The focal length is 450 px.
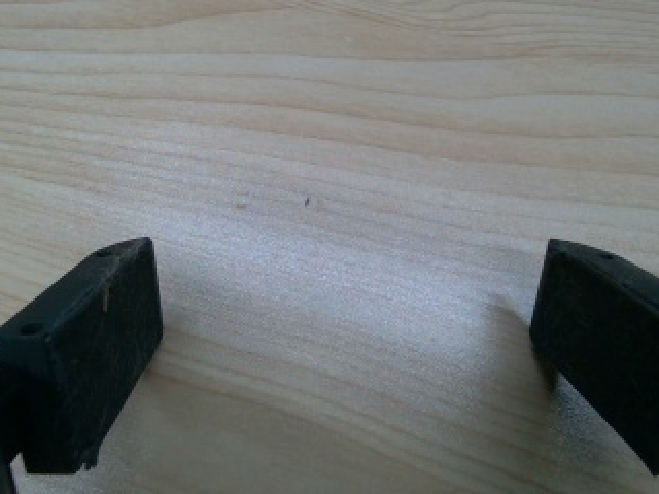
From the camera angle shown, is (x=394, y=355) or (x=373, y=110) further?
(x=373, y=110)

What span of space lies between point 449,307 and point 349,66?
80 millimetres

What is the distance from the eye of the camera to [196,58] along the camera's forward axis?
0.14 m

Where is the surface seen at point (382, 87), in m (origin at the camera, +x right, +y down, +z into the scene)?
(0.015, -0.047, 0.133)

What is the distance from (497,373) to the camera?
0.10 metres

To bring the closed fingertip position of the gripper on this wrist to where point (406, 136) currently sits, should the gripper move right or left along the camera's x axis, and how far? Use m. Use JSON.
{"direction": "right", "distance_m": 0.018}

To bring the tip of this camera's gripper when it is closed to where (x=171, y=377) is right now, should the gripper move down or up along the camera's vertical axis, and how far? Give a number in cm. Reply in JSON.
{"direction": "down", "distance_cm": 2.1}

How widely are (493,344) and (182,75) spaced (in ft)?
0.37

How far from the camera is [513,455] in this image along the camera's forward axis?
9.0cm

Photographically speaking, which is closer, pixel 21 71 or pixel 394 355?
pixel 394 355

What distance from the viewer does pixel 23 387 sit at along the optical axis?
0.05 metres

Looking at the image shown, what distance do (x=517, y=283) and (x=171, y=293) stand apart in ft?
0.26

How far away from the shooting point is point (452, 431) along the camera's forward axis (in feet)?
0.30

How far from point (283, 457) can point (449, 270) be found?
0.182ft

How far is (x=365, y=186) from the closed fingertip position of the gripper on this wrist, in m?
0.02

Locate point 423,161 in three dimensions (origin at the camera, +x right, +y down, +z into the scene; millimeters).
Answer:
(25, -23, 121)

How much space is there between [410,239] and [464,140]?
0.04m

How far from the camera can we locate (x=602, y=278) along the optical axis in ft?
0.24

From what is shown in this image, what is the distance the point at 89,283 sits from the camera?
0.06m

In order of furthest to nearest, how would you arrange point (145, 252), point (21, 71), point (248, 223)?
1. point (21, 71)
2. point (248, 223)
3. point (145, 252)

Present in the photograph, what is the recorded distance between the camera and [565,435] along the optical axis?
3.62 inches

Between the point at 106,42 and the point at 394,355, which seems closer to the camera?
the point at 394,355

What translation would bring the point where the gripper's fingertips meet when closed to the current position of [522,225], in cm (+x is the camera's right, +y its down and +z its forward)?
(4.4, -1.2, 0.1)

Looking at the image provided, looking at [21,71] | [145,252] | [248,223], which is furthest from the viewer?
[21,71]

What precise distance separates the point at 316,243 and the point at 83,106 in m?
0.08

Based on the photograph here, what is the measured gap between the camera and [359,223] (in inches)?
4.41

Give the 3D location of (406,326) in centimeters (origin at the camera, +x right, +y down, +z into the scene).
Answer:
(1.7, 1.8, 10.1)
